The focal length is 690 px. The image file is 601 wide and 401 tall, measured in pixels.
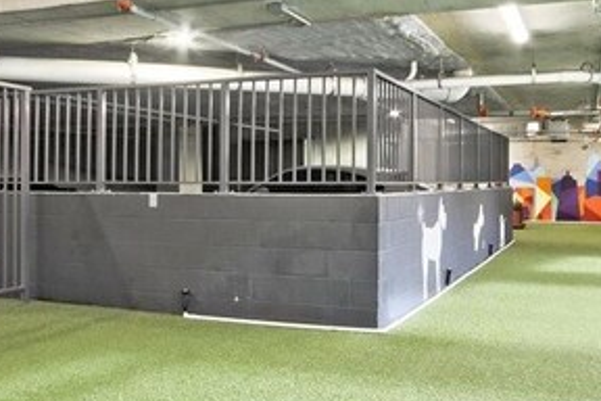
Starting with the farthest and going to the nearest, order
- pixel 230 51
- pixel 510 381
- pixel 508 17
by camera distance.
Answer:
pixel 230 51
pixel 508 17
pixel 510 381

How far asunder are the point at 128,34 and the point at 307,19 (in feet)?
7.19

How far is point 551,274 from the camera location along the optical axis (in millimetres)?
9081

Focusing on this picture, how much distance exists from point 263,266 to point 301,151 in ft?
16.9

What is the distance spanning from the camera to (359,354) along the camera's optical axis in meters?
4.72

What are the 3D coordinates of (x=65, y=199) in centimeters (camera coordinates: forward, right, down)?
(670, -227, -2)

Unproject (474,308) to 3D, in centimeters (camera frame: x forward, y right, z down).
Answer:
(654, 165, 101)

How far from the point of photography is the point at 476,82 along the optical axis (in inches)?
387

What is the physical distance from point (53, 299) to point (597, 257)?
8499 mm

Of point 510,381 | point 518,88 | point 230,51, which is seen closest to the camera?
point 510,381

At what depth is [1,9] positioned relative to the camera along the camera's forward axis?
626cm

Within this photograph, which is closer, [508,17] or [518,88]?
[508,17]

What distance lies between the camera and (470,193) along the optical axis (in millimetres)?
9512

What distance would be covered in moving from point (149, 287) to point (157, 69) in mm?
3053

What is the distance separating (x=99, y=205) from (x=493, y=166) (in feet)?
30.0

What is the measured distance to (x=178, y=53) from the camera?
8978mm

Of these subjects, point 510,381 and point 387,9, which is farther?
point 387,9

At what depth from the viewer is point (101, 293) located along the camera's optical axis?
258 inches

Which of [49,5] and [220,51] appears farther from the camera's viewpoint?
[220,51]

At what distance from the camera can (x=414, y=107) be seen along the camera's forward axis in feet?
22.1

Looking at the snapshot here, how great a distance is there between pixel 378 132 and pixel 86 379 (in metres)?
3.14

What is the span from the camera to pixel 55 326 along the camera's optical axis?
18.3ft

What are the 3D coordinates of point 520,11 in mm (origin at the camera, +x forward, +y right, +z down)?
(7412, 2397, -2062)
